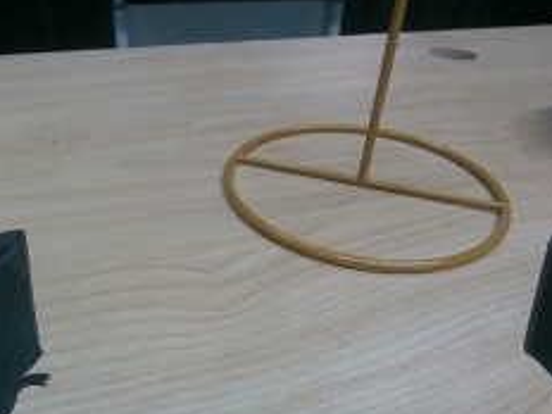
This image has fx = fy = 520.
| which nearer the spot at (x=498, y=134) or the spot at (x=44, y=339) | spot at (x=44, y=339) |
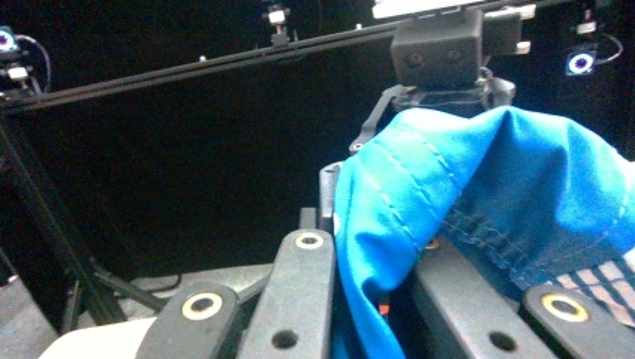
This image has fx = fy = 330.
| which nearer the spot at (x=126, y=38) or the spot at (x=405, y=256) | spot at (x=405, y=256) |
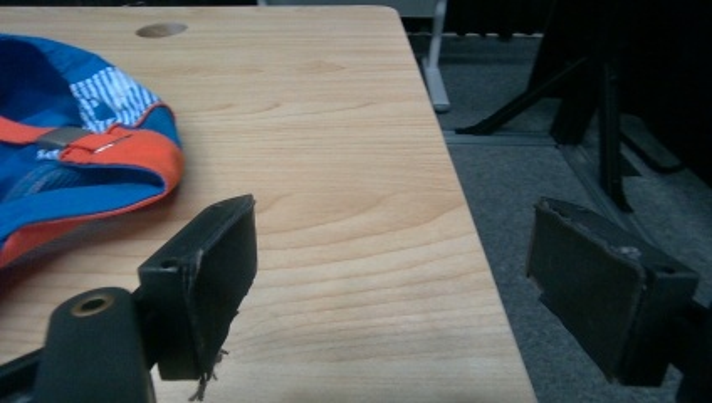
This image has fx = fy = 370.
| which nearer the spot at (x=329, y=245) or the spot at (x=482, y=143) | spot at (x=329, y=245) |
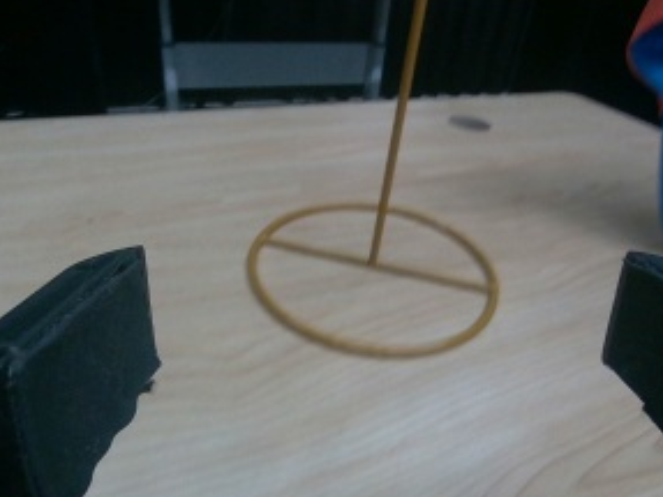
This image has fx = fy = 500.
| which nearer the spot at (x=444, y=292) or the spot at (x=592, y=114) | spot at (x=444, y=292) |
